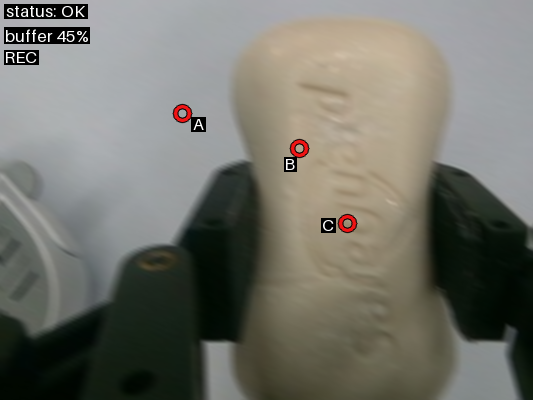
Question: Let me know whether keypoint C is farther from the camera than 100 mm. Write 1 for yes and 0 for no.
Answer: 0

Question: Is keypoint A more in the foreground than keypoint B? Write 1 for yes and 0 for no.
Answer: 0

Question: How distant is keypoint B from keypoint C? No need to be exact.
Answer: 16 mm

